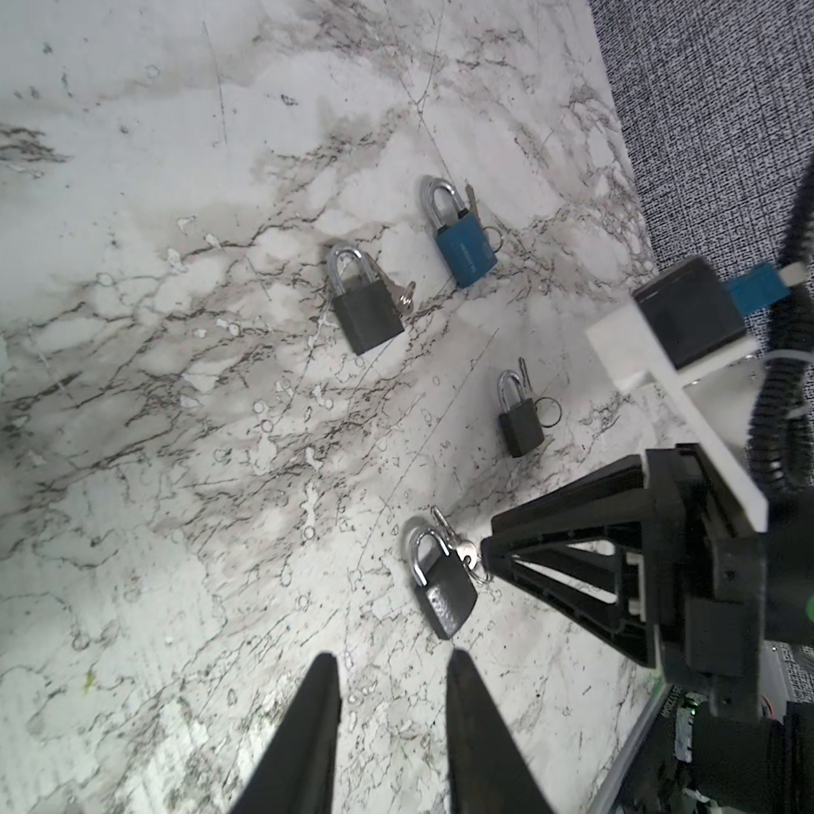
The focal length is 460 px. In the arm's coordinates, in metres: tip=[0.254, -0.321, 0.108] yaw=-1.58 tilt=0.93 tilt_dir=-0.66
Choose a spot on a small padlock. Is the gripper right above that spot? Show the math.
Small padlock: pixel (442, 589)
Where the gripper would land: (214, 614)
Error right in the image ≈ 0.110 m
Error up in the image ≈ 0.001 m
Image right, in the arm's axes = (cos(yaw), sin(yaw)) = (cos(-1.58), sin(-1.58)) = (-0.009, -1.000)
Image up, in the arm's axes = (-sin(yaw), cos(yaw)) = (1.000, -0.009)
Move = error right × image right + error up × image up = 0.110 × (-0.009, -1.000) + 0.001 × (1.000, -0.009) = (0.000, -0.110) m
Target = tip + move = (0.254, -0.321) + (0.000, -0.110) = (0.254, -0.431) m
Distance to move = √(0.000² + (-0.110)²) = 0.110 m
Lined up (within 0.02 m)? 0.110 ≥ 0.02, so no
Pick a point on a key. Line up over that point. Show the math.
Key: pixel (465, 553)
Where the gripper would land: (214, 614)
Error right in the image ≈ 0.139 m
Error up in the image ≈ 0.016 m
Image right, in the arm's axes = (cos(yaw), sin(yaw)) = (cos(-1.58), sin(-1.58)) = (-0.009, -1.000)
Image up, in the arm's axes = (-sin(yaw), cos(yaw)) = (1.000, -0.009)
Move = error right × image right + error up × image up = 0.139 × (-0.009, -1.000) + 0.016 × (1.000, -0.009) = (0.015, -0.139) m
Target = tip + move = (0.254, -0.321) + (0.015, -0.139) = (0.269, -0.460) m
Distance to move = √(0.015² + (-0.139)²) = 0.140 m
Already lined up (within 0.02 m)? 0.140 ≥ 0.02, so no
